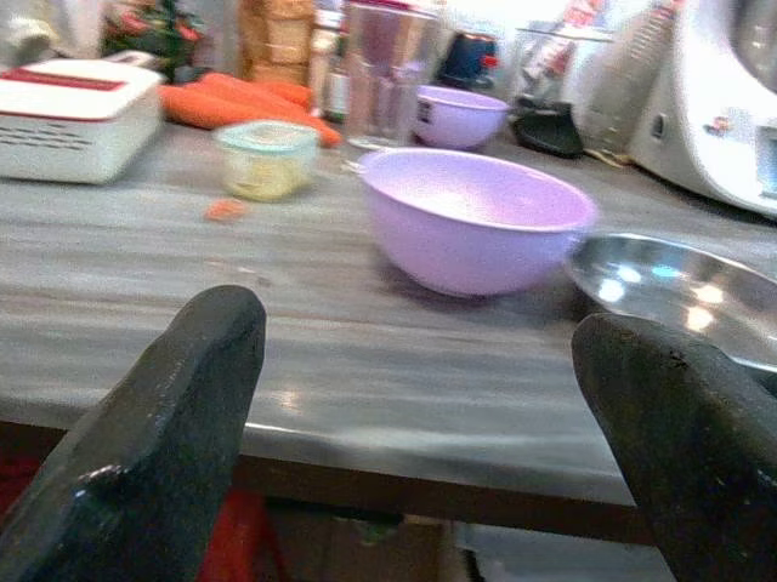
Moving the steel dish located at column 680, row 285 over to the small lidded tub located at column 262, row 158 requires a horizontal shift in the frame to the left.
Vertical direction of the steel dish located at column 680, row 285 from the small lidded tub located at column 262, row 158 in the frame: down
